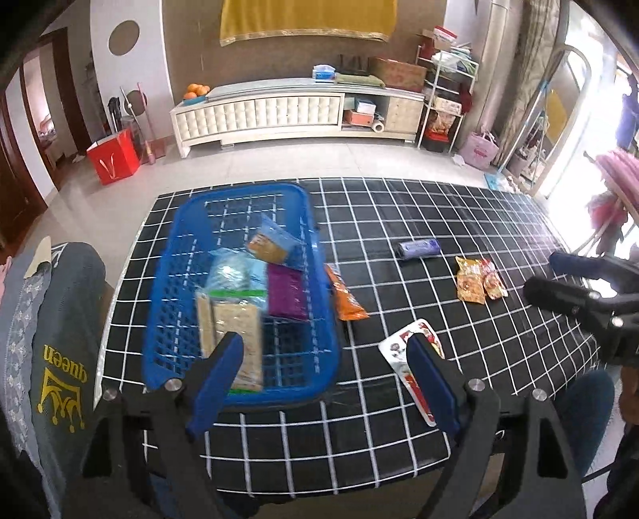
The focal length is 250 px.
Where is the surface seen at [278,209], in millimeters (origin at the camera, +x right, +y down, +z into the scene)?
(-62, -80, 330)

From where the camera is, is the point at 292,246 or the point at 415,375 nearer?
the point at 415,375

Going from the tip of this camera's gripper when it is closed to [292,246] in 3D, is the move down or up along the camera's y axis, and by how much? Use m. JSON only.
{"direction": "up", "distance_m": 0.064}

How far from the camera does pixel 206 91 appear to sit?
116.1cm

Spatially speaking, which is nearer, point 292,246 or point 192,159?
point 292,246

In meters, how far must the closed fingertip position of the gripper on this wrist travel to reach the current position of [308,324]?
0.200

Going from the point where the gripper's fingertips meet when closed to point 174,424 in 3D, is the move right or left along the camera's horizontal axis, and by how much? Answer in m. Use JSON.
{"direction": "left", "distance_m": 0.043}

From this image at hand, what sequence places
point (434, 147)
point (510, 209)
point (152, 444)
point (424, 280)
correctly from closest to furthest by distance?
point (152, 444)
point (424, 280)
point (510, 209)
point (434, 147)

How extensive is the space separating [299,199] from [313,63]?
5.590ft

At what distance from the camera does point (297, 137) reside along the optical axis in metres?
1.491

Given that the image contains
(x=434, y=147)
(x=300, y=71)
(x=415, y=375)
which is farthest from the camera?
(x=434, y=147)

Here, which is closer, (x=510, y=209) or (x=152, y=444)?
(x=152, y=444)

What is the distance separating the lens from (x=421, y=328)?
0.325 metres

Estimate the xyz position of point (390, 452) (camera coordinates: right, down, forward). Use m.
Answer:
(0.083, 0.228, 0.230)

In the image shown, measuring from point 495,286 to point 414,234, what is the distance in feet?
0.619

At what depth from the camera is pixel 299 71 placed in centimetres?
134.7

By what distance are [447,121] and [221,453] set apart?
204.9cm

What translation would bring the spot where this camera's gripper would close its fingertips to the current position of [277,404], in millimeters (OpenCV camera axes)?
(-34, 66, 29)

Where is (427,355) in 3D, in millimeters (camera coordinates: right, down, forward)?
(41, 35, 88)

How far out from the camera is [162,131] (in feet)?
4.778

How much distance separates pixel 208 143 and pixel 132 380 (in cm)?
177.4

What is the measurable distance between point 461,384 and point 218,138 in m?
1.759

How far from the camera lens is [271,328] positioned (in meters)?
0.324

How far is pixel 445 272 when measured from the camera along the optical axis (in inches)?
15.59

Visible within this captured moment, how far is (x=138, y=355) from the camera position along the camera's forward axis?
0.905 feet

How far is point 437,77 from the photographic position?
3.717 feet

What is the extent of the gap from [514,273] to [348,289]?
0.371m
